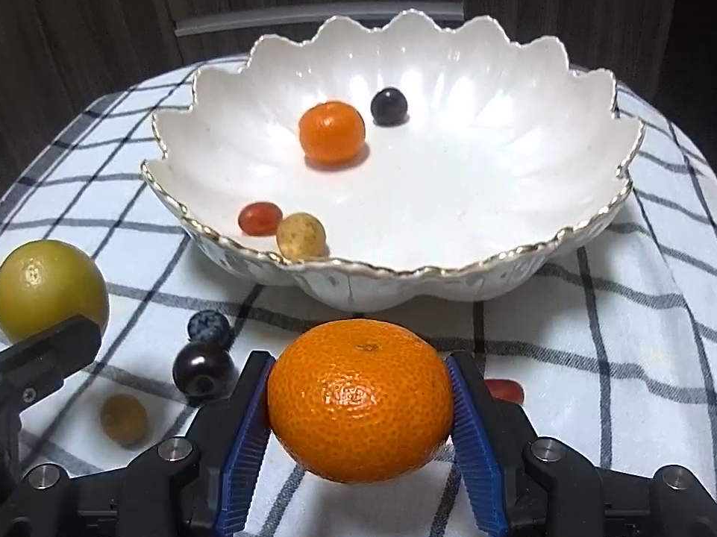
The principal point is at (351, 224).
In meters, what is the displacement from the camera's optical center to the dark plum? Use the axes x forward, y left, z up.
(0.183, 0.067, -0.057)
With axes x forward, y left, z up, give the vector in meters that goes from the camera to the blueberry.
(0.208, 0.071, -0.042)
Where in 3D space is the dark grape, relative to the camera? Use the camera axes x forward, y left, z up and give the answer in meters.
(0.322, -0.021, 0.095)
